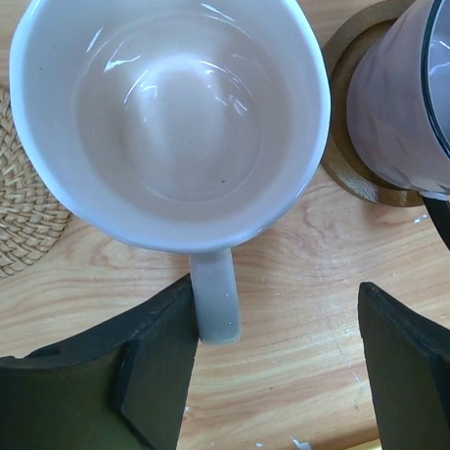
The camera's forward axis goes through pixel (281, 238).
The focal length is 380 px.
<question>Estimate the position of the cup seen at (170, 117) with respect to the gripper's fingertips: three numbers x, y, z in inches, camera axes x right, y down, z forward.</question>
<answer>-1.8, -2.8, 0.5</answer>
